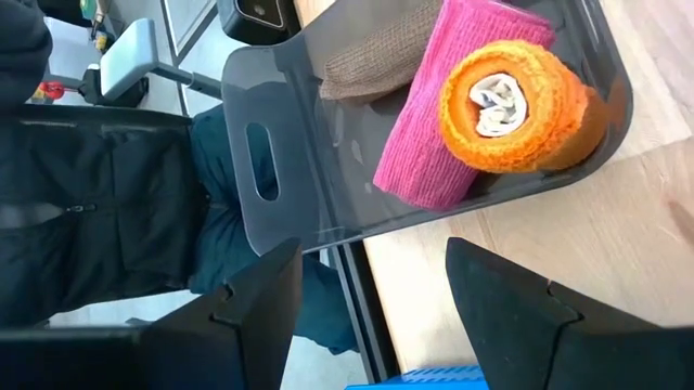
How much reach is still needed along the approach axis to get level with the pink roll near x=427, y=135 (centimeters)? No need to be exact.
Approximately 7 cm.
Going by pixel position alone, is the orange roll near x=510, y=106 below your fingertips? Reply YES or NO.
NO.
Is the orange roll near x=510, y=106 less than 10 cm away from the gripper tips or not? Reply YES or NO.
YES
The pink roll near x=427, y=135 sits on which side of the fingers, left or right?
The answer is right.
